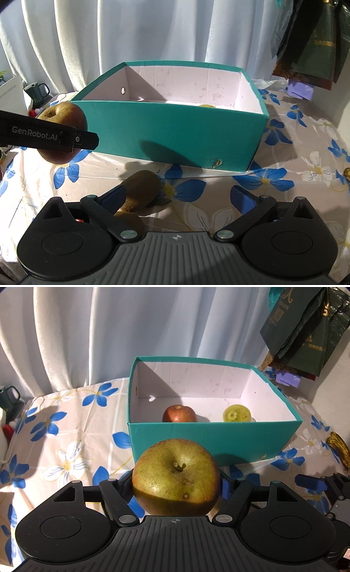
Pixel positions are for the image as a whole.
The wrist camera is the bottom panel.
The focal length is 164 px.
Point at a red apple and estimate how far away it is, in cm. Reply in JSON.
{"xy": [179, 415], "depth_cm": 27.3}
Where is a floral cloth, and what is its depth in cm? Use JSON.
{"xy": [65, 440], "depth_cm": 27.4}
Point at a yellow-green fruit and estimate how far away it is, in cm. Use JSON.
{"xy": [236, 413], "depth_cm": 29.6}
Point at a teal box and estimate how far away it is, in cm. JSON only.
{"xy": [214, 440], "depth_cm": 21.2}
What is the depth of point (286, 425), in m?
0.218
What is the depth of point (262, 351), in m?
0.555
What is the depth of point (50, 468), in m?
0.228
